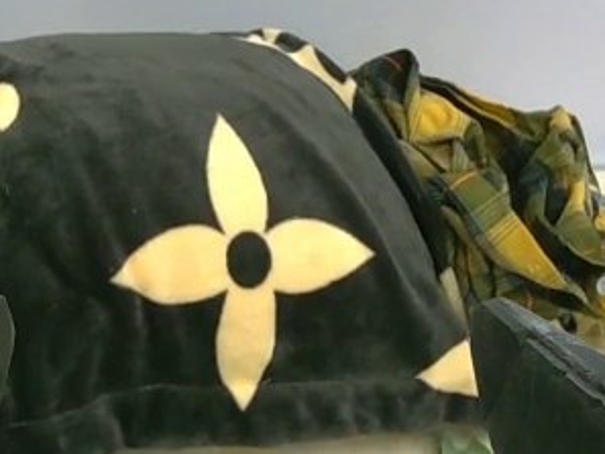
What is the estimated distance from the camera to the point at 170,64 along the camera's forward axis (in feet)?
1.727

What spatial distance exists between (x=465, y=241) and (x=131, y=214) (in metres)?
0.243

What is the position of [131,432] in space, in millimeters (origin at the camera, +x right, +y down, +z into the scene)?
(-102, 123, 469)

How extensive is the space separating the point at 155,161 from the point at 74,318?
102 mm

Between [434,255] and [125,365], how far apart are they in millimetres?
244

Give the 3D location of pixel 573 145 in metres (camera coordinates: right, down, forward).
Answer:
(0.210, -0.064, 0.638)

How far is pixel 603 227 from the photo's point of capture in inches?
28.23

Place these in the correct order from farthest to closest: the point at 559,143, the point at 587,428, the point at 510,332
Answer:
1. the point at 559,143
2. the point at 510,332
3. the point at 587,428

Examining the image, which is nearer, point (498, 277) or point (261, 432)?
point (261, 432)

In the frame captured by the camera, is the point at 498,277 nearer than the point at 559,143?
Yes

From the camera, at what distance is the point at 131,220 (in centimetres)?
43.9

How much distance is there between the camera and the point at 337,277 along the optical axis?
1.640ft

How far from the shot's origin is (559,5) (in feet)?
2.743

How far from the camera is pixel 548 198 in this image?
603mm

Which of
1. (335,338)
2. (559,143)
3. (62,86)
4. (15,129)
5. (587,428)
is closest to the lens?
(587,428)

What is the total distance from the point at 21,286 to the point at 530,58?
0.642m

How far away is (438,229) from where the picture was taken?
0.568m

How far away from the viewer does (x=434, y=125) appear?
635 mm

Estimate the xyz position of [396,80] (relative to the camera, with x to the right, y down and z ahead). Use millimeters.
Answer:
(75, -119, 652)

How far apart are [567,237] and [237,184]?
236 millimetres

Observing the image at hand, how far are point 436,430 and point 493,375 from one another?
47.3 centimetres

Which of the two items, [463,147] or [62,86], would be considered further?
[463,147]

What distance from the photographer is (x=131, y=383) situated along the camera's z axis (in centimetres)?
45.8
